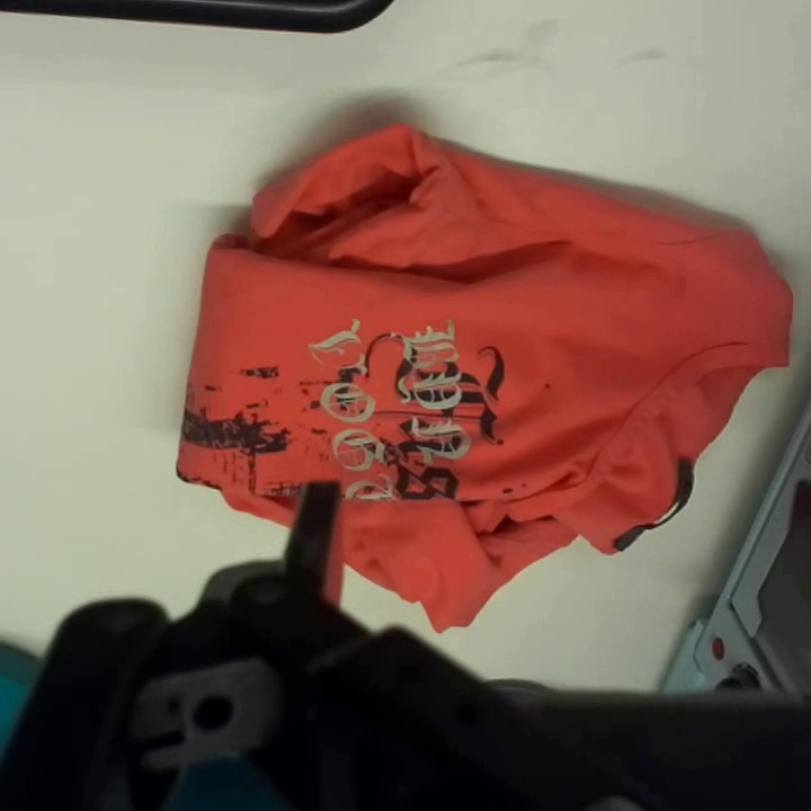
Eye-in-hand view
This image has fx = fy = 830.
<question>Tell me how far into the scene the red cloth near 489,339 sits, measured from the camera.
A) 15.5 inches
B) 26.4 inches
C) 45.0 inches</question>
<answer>A</answer>
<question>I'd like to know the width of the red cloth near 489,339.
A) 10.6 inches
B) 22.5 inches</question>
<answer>A</answer>
